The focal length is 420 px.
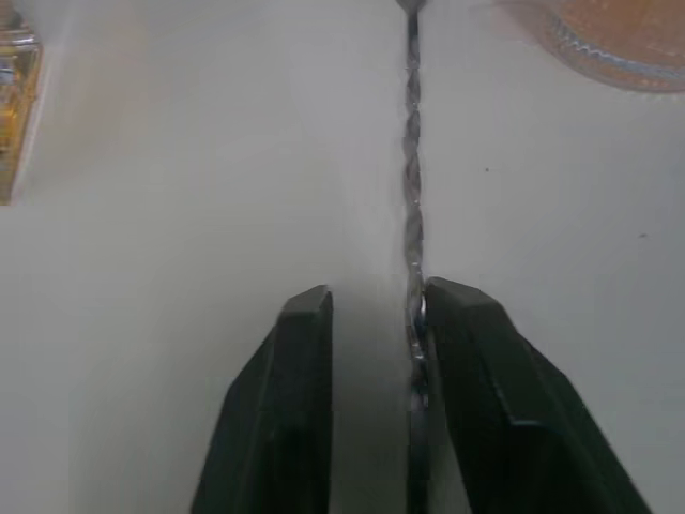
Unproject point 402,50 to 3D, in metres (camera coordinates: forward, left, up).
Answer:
(0.150, -0.021, 0.074)

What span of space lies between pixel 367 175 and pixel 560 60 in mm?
89

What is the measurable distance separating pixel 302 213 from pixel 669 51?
132 mm

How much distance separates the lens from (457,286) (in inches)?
3.62

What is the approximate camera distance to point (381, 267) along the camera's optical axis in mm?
106

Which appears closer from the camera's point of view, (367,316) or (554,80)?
(367,316)

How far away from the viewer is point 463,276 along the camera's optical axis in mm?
102

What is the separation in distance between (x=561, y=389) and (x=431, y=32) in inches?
5.51

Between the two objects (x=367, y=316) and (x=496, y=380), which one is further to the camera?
(x=367, y=316)

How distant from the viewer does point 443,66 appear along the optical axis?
14.4 centimetres

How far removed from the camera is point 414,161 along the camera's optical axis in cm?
12.2

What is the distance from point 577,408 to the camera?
0.06 m

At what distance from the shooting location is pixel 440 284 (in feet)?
0.31

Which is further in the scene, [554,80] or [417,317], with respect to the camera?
[554,80]

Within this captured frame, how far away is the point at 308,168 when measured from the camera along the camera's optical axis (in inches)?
4.77

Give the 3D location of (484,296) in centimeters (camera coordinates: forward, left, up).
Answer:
(8.0, -2.7, -0.7)

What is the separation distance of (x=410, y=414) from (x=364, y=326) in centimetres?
2.2

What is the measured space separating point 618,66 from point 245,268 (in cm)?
14.4

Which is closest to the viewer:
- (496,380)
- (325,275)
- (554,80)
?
(496,380)

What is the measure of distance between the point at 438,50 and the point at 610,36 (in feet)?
0.19

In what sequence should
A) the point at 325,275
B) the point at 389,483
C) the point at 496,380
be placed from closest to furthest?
the point at 496,380
the point at 389,483
the point at 325,275

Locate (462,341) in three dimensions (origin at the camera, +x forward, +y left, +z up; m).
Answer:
(0.072, -0.020, -0.014)

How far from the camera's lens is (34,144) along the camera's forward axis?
0.455ft
